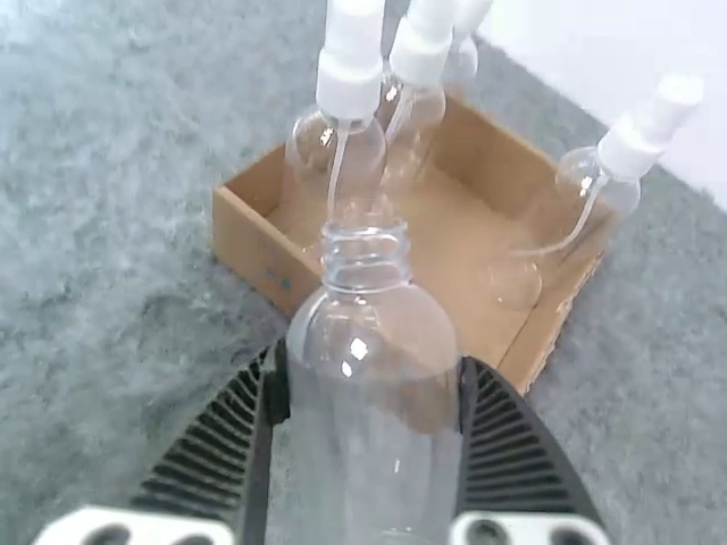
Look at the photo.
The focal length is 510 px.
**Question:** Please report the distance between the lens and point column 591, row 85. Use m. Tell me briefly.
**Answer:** The camera is separated from point column 591, row 85 by 0.391 m.

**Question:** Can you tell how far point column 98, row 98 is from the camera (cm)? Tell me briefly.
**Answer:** The depth of point column 98, row 98 is 31.3 cm.

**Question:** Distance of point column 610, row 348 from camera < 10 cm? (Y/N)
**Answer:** N

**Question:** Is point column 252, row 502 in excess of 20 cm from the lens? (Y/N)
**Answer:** N

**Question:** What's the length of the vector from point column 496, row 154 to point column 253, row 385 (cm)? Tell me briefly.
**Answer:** The estimated distance from point column 253, row 385 to point column 496, row 154 is 22.9 cm.

